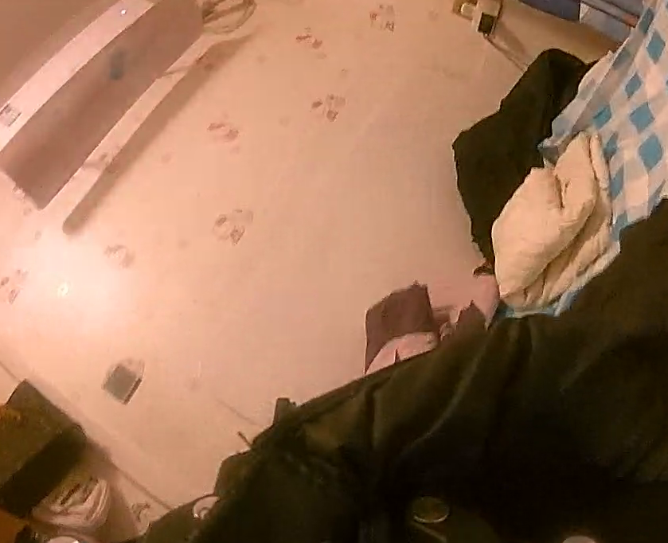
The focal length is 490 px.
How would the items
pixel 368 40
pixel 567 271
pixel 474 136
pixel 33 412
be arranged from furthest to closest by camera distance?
pixel 368 40 → pixel 474 136 → pixel 33 412 → pixel 567 271

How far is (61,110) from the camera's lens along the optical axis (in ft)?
4.192

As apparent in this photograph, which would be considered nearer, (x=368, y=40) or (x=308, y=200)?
(x=308, y=200)

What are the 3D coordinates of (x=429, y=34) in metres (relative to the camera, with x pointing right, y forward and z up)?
(0.334, 1.546, 0.823)

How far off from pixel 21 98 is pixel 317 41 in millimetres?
1092

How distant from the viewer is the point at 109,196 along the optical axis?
4.736 ft

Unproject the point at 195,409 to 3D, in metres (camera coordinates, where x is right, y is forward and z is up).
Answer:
(-0.347, 1.168, -0.345)

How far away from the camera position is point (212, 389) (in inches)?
46.87

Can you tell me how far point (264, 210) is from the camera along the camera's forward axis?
1.410 m

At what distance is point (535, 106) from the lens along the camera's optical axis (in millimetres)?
1157

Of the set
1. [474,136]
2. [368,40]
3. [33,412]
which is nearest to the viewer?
[33,412]

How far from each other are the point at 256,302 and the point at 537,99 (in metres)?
0.915

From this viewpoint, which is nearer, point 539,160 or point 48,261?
point 539,160

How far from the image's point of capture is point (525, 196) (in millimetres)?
994

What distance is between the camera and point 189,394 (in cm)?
118.4

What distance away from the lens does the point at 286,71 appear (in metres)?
1.661

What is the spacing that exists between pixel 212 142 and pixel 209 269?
18.01 inches

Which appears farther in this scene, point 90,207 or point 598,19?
point 90,207

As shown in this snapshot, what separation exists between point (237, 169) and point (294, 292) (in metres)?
0.453

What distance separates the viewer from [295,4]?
1723mm

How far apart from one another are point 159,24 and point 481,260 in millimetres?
1303

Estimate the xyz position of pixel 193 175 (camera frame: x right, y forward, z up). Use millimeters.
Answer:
(-433, 1469, 301)

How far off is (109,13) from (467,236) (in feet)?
4.853
